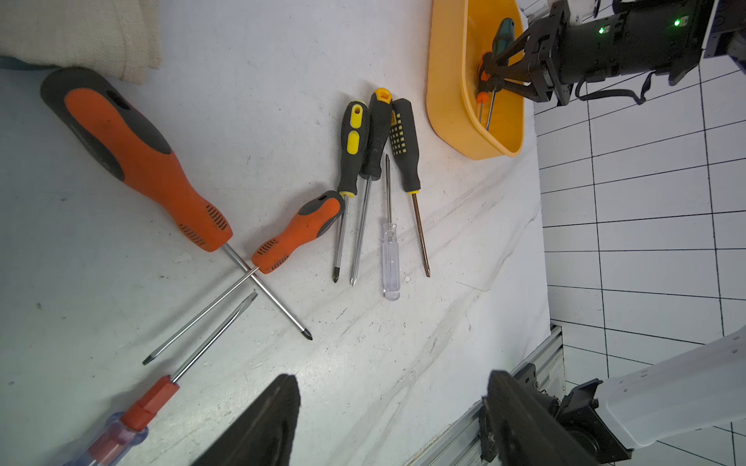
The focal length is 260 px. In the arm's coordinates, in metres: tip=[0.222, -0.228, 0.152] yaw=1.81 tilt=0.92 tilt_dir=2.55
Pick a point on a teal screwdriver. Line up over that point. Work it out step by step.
Teal screwdriver: pixel (504, 32)
Going straight down, the gripper lands at: (383, 381)
Offset right in the picture ≈ 0.251 m
Offset up in the picture ≈ 0.307 m
Picture right, in the arm's axes = (cos(yaw), sin(yaw)) = (cos(1.81), sin(1.81)) = (-0.237, 0.972)
Picture up, in the arm's axes = (-sin(yaw), cos(yaw)) = (-0.972, -0.237)
Move = offset right × picture right + offset up × picture up = 0.251 × (-0.237, 0.972) + 0.307 × (-0.972, -0.237) = (-0.358, 0.171) m
New position = tip + move = (0.222, -0.228) + (-0.358, 0.171) = (-0.136, -0.057) m
Length of the move = √((-0.358)² + 0.171²) = 0.397 m
Already lined up (within 0.02 m)? 0.397 ≥ 0.02, so no
